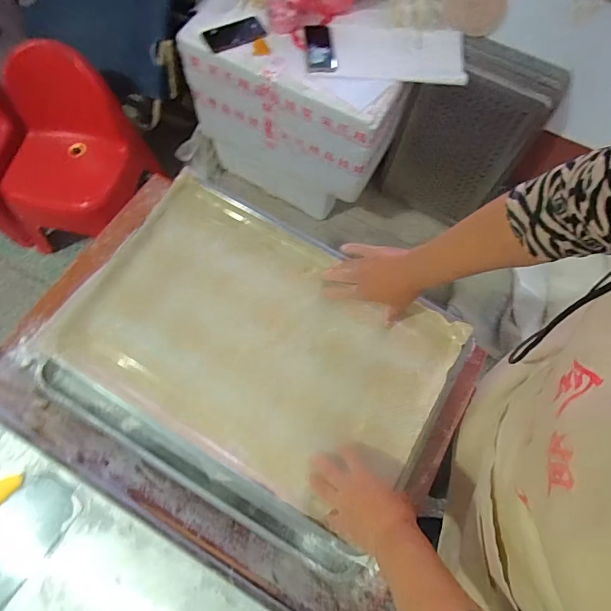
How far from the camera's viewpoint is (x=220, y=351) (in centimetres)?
67.7

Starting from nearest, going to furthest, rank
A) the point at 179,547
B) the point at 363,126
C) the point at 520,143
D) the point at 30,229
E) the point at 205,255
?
the point at 179,547 → the point at 205,255 → the point at 363,126 → the point at 520,143 → the point at 30,229

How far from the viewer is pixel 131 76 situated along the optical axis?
1.416 metres

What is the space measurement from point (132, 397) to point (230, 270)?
26.1 cm

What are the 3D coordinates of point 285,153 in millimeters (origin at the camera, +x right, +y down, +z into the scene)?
(-63, -474, 1273)

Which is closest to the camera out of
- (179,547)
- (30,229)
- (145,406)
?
(179,547)

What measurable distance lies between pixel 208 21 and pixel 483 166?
0.918 meters

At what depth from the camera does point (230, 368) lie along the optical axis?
2.195 ft

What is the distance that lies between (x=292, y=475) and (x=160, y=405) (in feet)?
0.746

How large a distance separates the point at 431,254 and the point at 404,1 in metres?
0.936

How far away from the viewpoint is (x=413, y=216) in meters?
1.548

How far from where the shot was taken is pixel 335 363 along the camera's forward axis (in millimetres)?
681

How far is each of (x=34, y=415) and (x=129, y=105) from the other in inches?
50.84

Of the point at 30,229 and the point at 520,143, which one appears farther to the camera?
the point at 30,229

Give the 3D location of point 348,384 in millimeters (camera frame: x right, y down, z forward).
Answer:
(71, 129, 671)

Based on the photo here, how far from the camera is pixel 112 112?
1277 millimetres

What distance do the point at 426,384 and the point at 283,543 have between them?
32.2 cm

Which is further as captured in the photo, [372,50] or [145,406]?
[372,50]

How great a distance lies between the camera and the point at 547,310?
1.311 meters

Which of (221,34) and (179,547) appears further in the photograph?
(221,34)

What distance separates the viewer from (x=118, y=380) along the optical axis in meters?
0.640

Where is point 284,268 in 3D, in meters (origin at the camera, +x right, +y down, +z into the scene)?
(-0.036, -0.065, 0.721)

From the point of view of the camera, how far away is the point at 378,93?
1017 millimetres
